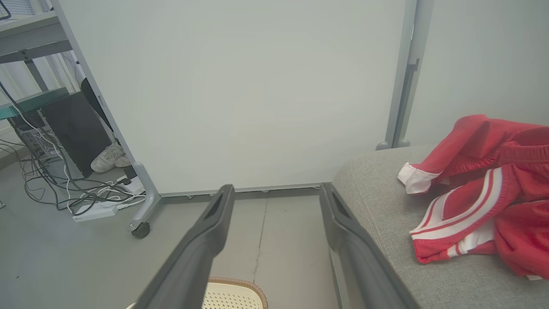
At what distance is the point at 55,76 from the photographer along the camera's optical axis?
2.303 meters

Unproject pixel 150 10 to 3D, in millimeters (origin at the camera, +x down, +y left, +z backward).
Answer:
(-447, 342, -562)

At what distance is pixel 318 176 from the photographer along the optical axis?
0.846m

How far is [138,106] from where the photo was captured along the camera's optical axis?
712mm

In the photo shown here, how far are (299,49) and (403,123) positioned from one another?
1.410 feet

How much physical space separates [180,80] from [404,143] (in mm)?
794

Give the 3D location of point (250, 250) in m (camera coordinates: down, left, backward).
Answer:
(0.268, 0.084, -0.719)

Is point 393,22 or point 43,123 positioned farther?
point 43,123

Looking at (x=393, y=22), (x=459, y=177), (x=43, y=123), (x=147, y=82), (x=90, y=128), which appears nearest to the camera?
(x=459, y=177)

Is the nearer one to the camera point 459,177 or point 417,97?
point 459,177

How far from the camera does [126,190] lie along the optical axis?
1.105m

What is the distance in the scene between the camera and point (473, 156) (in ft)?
0.807

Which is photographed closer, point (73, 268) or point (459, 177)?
point (459, 177)

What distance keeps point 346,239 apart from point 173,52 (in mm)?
740

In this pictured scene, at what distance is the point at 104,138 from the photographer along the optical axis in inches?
64.43

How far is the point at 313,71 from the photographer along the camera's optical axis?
0.639 meters

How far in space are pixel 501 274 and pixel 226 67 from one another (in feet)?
2.360

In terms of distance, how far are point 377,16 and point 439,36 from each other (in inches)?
7.61

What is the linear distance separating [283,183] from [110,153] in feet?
3.977

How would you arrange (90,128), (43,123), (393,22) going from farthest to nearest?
(90,128) > (43,123) > (393,22)

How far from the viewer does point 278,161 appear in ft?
2.666

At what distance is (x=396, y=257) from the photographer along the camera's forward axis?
27.1 cm

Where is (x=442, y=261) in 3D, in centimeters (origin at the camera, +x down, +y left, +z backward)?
(10.5, -19.7, -24.0)
